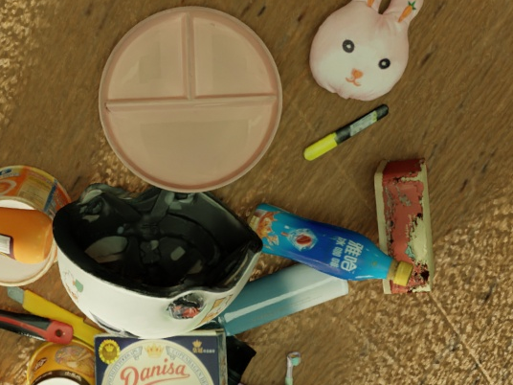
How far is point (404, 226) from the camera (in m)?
1.112
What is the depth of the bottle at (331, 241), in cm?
114.4
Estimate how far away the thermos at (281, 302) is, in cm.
120.1
